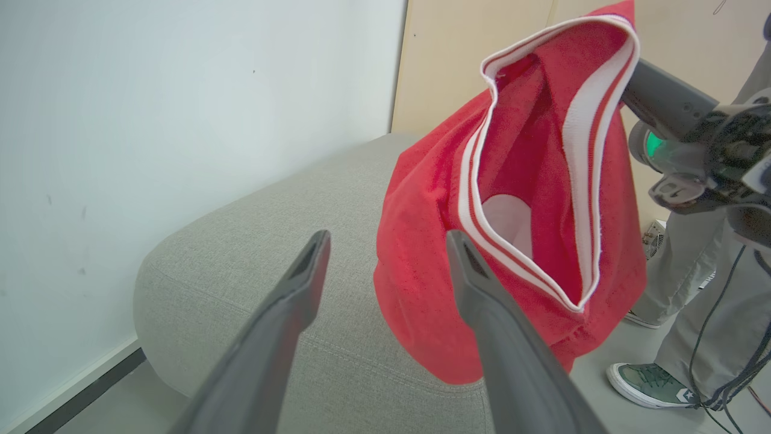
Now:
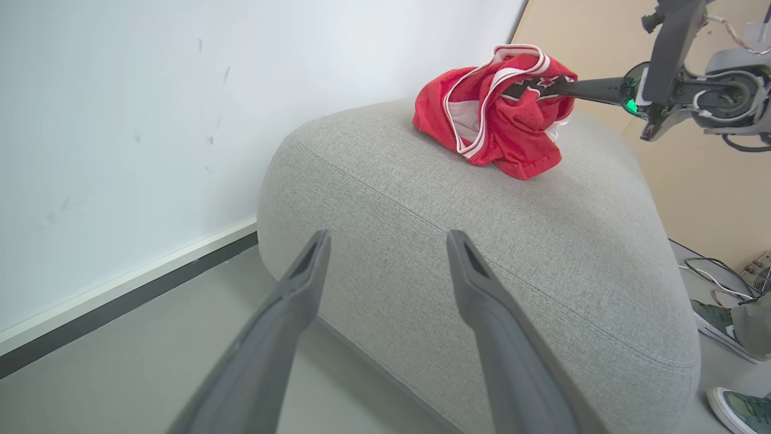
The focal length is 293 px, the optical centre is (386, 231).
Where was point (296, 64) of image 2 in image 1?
[156, 184]
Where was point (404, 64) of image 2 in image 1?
[278, 146]
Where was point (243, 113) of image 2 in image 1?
[110, 239]
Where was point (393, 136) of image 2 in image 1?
[236, 240]
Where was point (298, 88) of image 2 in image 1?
[165, 201]
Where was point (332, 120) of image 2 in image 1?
[182, 236]
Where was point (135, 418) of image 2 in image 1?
out of view
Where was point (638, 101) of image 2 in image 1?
moved
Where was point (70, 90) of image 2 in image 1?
out of view
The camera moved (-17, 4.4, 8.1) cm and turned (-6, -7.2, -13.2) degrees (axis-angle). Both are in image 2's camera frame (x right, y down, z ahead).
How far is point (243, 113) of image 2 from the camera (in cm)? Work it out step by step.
Match in image 1: (110, 239)
Lens distortion: too large to triangulate
Depth by eye ≈ 43.9 cm
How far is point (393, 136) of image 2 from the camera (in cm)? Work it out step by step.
Match in image 1: (236, 240)
Lens distortion: small
Without the rotation = (236, 240) rotated by (6, 7.2, 13.2) degrees = (284, 181)
Parallax in x = 284 − 393 = -109 px
Pixels from centre = 284 − 386 = -102 px
Depth = (focal length × move right − pixels from centre × move ahead) ÷ parallax = (293 × (-17) − (-102) × 8.1) ÷ (-109) = (-4981 − (-826.2)) ÷ (-109) = -4154.8 ÷ (-109) = 38.1 cm
